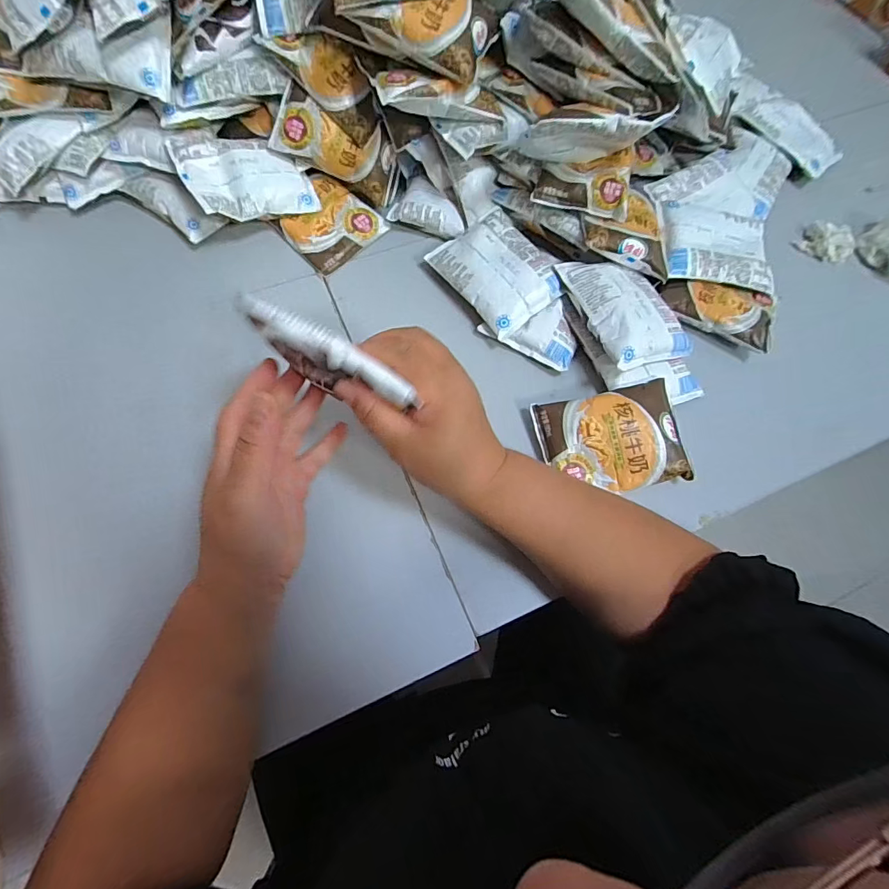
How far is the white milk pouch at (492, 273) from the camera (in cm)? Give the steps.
Edge pixels: (463, 233), (539, 312)
Actual size: about 11.2 cm
Size in the image = sqrt((539 - 463)^2 + (312 - 233)^2) = 110 px
Focal length: about 450 px
Depth = focal length * actual size / size in the image = 450 * 11.2 / 110 = 45.8 cm
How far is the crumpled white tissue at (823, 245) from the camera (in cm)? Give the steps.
Edge pixels: (793, 241), (853, 255)
Actual size: about 7.1 cm
Size in the image = sqrt((853 - 793)^2 + (255 - 241)^2) = 62 px
Depth = focal length * actual size / size in the image = 450 * 7.1 / 62 = 51.5 cm
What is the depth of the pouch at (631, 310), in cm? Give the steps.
Edge pixels: (555, 265), (689, 354)
Actual size: about 15.3 cm
Size in the image = sqrt((689 - 555)^2 + (354 - 265)^2) = 161 px
Depth = focal length * actual size / size in the image = 450 * 15.3 / 161 = 42.8 cm
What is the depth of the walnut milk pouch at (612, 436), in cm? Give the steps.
Edge pixels: (541, 456), (678, 428)
Actual size: about 12.5 cm
Size in the image = sqrt((678 - 541)^2 + (456 - 428)^2) = 140 px
Depth = focal length * actual size / size in the image = 450 * 12.5 / 140 = 40.2 cm
